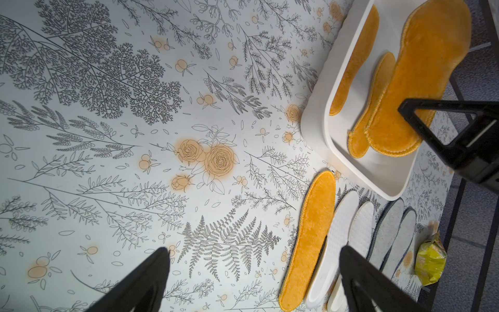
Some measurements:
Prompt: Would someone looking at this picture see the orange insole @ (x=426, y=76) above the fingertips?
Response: Yes.

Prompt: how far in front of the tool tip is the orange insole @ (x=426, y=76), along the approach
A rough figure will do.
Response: Approximately 6in.

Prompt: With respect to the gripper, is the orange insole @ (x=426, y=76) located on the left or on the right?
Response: Right.

